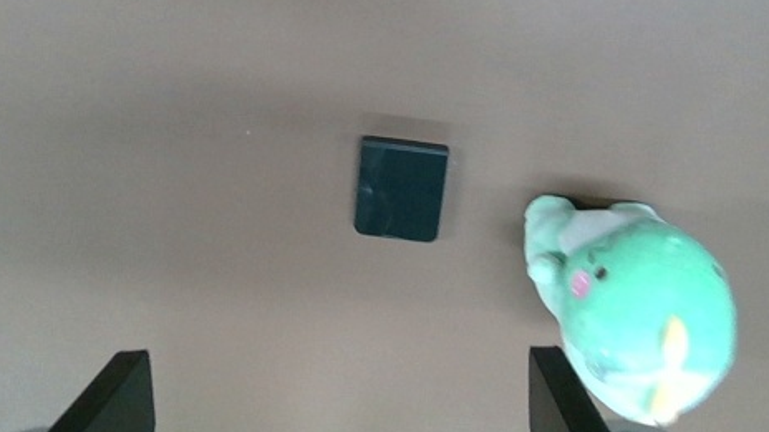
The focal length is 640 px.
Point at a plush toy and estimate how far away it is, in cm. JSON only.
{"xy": [638, 298], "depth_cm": 36.2}
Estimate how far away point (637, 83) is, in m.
0.49
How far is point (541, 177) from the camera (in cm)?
52.3
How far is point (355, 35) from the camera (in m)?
0.51
